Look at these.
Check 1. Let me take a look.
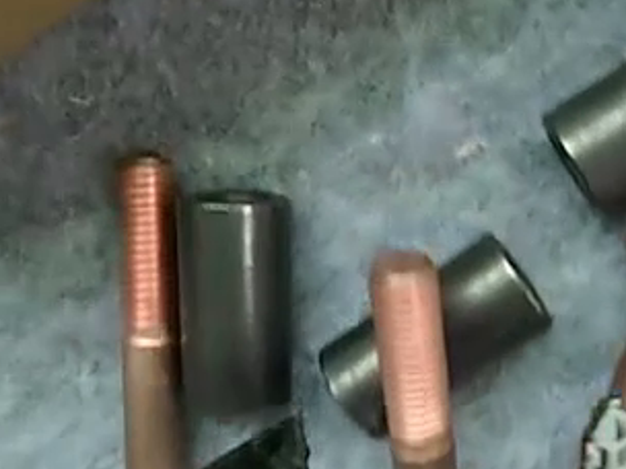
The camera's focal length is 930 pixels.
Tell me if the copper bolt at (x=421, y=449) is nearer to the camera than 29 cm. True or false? True
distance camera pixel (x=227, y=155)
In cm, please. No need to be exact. 16 cm
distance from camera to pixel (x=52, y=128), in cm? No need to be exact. 16 cm
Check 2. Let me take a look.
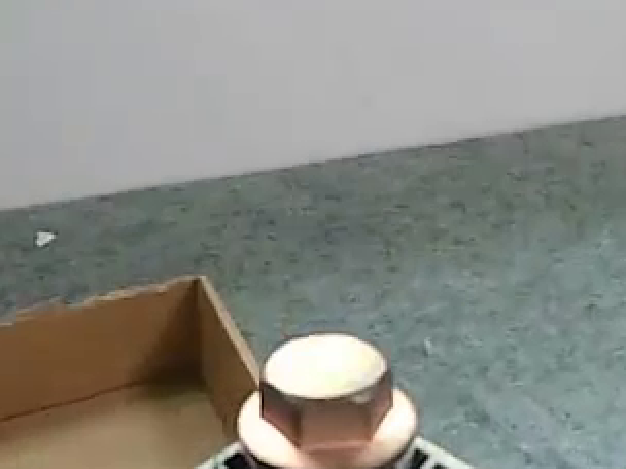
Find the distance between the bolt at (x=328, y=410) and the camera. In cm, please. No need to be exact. 10 cm
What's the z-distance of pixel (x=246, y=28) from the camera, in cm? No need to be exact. 48 cm
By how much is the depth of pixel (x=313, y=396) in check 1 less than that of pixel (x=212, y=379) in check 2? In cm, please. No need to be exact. 22 cm
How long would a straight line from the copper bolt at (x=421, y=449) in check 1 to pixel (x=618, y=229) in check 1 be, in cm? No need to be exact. 5 cm
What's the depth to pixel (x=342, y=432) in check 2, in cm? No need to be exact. 10 cm
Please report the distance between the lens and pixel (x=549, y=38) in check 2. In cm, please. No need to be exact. 55 cm
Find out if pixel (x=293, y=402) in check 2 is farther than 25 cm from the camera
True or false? False
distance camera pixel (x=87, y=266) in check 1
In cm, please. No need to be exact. 16 cm
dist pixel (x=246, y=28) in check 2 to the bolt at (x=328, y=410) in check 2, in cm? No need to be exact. 40 cm
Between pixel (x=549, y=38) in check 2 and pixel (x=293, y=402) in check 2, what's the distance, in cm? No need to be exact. 49 cm
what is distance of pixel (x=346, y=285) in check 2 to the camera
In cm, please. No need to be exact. 46 cm
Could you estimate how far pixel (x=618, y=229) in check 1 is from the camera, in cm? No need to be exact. 15 cm
